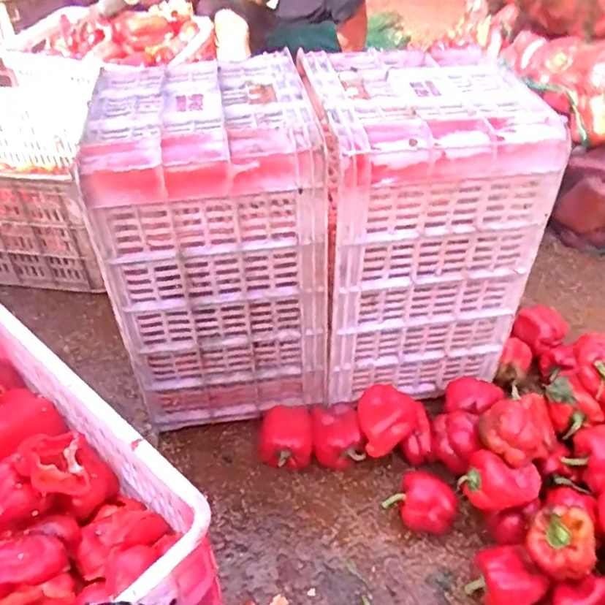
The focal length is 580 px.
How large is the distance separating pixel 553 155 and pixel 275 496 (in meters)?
0.627

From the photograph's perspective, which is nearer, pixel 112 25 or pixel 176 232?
pixel 176 232

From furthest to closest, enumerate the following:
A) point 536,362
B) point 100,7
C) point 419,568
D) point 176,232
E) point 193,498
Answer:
1. point 100,7
2. point 536,362
3. point 419,568
4. point 176,232
5. point 193,498

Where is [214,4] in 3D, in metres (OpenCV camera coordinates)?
(-0.252, -0.854, 1.667)

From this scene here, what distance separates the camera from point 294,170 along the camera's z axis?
682 millimetres

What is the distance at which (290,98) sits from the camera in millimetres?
769

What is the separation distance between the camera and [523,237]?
31.46 inches

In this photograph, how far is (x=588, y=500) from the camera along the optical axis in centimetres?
80.0

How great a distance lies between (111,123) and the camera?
2.456 feet

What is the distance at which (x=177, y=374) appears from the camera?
0.890m

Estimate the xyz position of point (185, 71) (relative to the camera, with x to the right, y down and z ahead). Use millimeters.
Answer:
(-172, -342, 860)

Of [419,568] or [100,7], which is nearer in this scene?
[419,568]

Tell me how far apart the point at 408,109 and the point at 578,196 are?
0.714 m

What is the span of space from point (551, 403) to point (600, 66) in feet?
2.505

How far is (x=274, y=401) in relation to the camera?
982 millimetres

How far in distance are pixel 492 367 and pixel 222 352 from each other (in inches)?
17.82

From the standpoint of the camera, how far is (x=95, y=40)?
64.41 inches

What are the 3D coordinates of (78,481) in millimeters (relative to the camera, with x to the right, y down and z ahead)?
(-262, 209, 681)

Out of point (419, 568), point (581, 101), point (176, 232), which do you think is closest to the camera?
point (176, 232)

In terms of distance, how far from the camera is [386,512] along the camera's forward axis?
87.2 cm

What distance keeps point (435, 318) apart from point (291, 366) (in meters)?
0.235

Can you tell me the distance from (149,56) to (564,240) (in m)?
1.120

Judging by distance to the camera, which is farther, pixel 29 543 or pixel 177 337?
pixel 177 337
